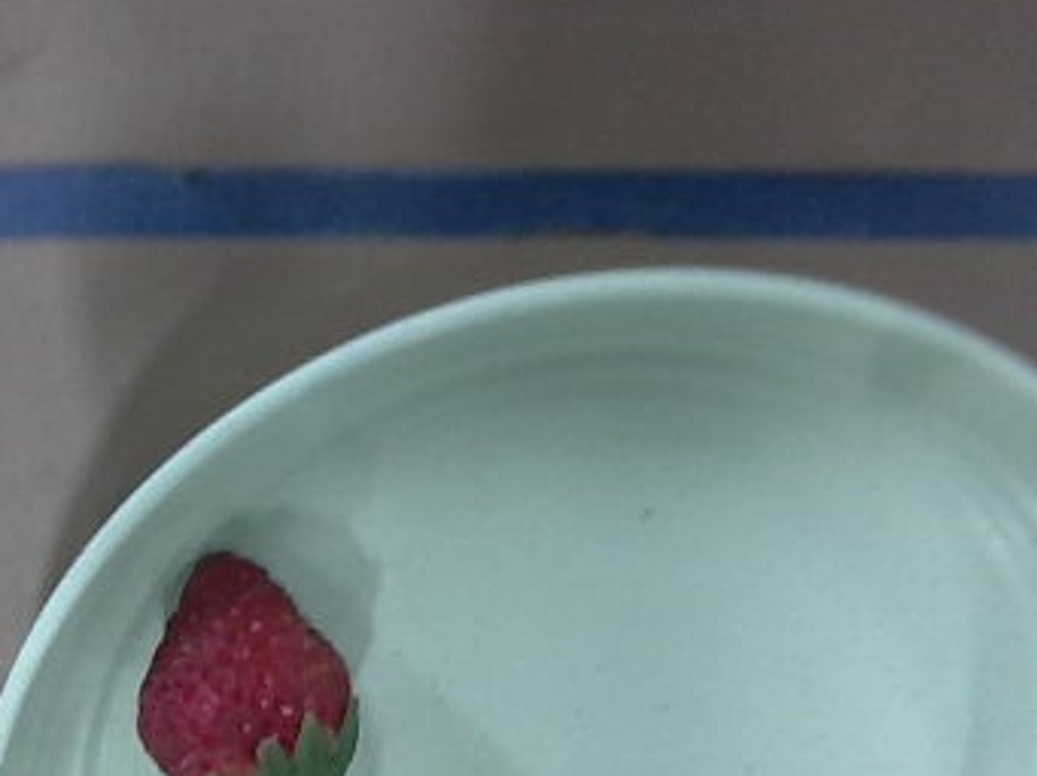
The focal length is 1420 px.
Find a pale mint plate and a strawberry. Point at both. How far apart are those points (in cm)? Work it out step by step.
Pale mint plate: pixel (704, 573), depth ≈ 21.9 cm
Strawberry: pixel (244, 719), depth ≈ 19.6 cm
Offset in the image plane ≈ 7.1 cm
Depth offset = 21.9 - 19.6 = 2.3 cm
Straight-line distance = sqrt(offset in the image plane^2 + depth offset^2) = sqrt(7.1^2 + 2.3^2) = 7.5 cm
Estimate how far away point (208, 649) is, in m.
0.198
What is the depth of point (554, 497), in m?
0.211
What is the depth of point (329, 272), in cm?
20.2
